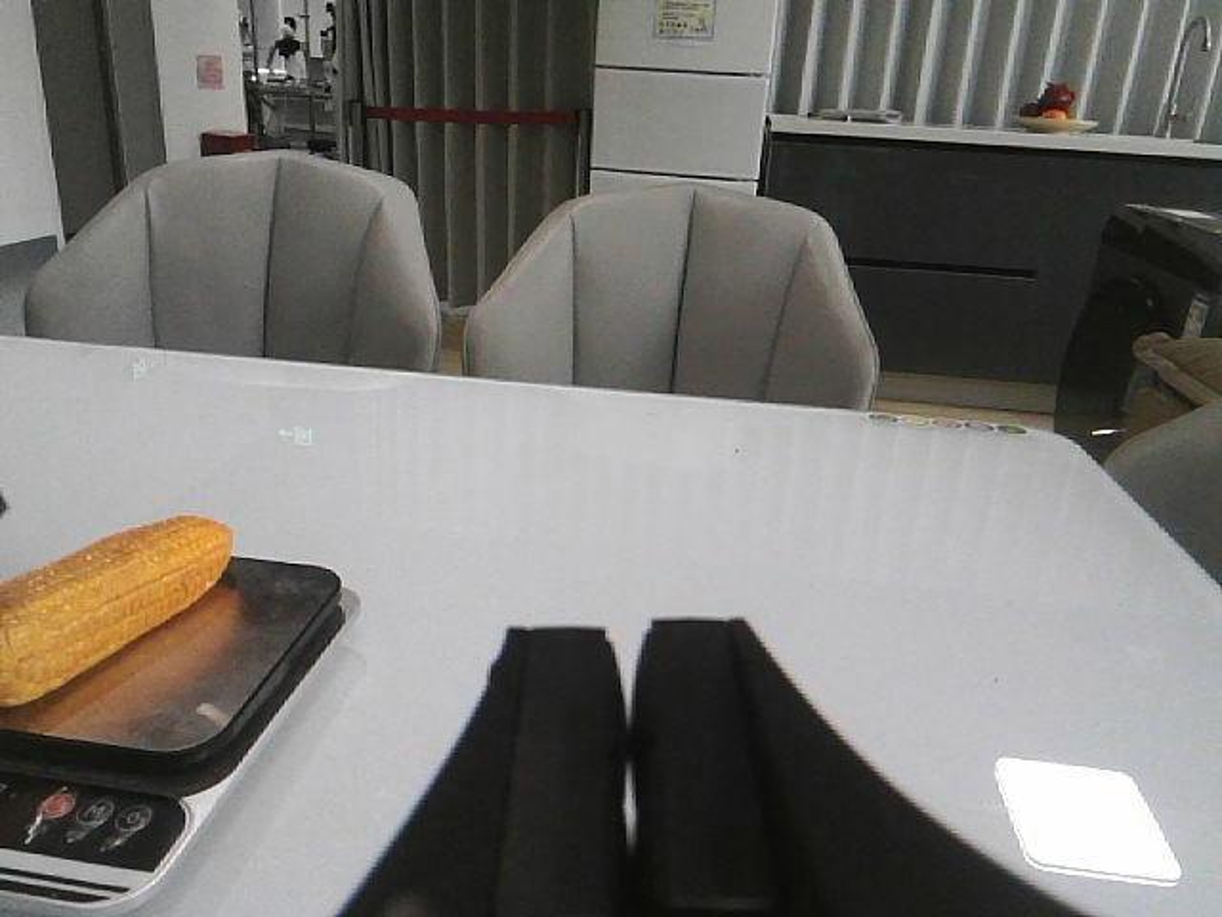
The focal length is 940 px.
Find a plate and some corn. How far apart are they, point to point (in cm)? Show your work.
Plate: at (1041, 125), depth ≈ 314.3 cm
Corn: at (69, 612), depth ≈ 36.5 cm
Difference in the image plane ≈ 198.3 cm
Depth difference = 314.3 - 36.5 = 277.8 cm
Straight-line distance = sqrt(difference in the image plane^2 + depth difference^2) = sqrt(198.3^2 + 277.8^2) = 341.3 cm
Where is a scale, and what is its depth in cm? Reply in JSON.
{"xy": [121, 763], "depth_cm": 34.3}
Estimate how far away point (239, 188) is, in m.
1.206
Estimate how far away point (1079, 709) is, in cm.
46.0
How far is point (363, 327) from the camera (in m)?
1.150
